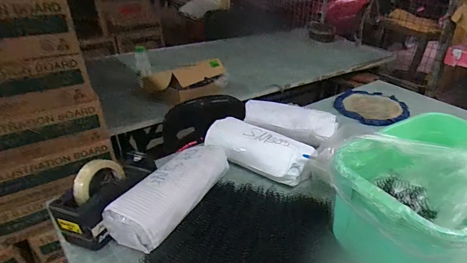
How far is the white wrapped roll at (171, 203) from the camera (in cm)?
63.4
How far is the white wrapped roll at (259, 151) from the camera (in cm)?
77.7
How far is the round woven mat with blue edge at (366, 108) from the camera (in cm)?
112.7
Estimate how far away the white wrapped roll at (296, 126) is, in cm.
86.9
